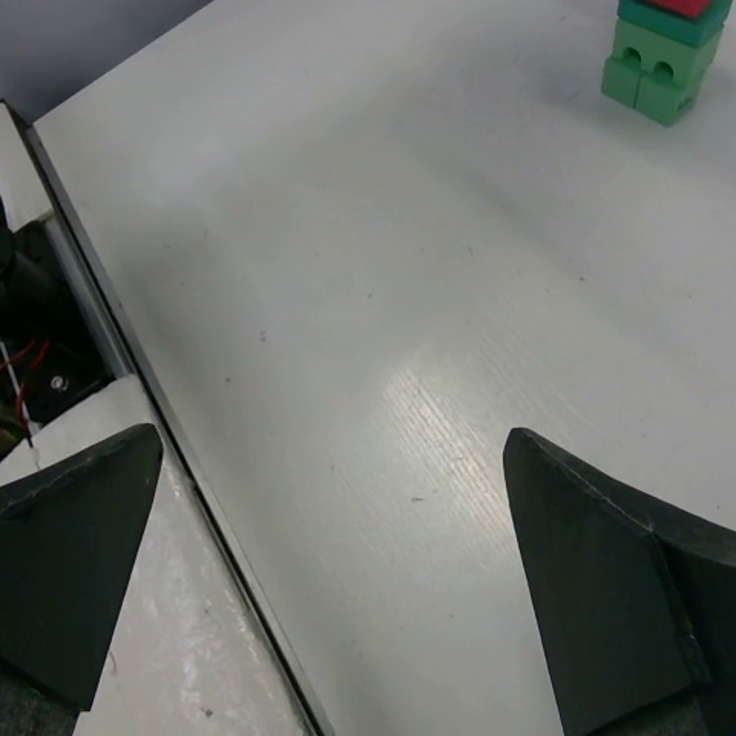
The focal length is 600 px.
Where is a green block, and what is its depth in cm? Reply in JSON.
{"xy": [657, 54], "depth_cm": 39.3}
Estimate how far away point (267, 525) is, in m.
0.381
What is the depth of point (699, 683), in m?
0.065
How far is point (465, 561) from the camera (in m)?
0.342
